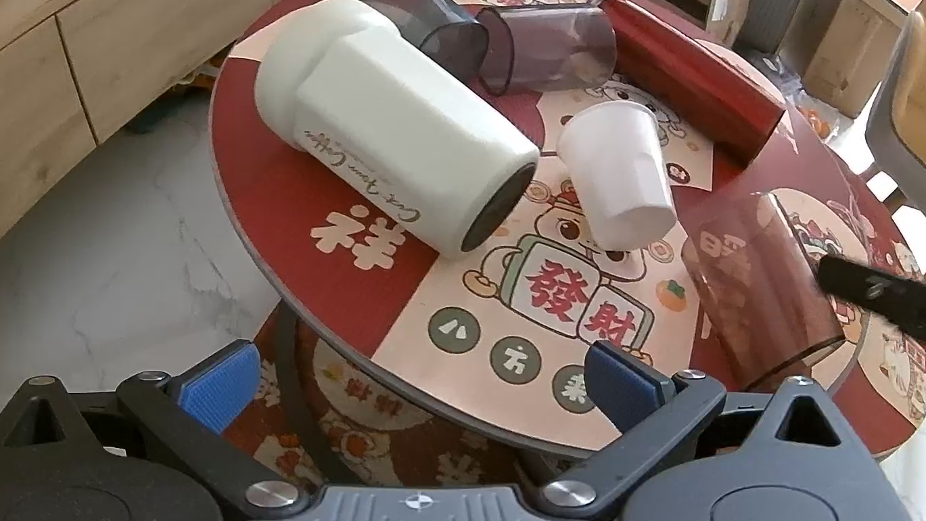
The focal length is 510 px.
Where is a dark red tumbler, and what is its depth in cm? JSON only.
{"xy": [692, 85], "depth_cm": 35.0}
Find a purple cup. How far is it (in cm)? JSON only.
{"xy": [550, 48], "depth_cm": 33.0}
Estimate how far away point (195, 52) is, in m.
0.74
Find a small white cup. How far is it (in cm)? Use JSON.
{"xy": [618, 180], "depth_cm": 24.9}
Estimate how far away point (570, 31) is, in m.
0.33
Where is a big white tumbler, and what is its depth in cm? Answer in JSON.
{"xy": [395, 126], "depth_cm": 22.1}
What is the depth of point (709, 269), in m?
0.24
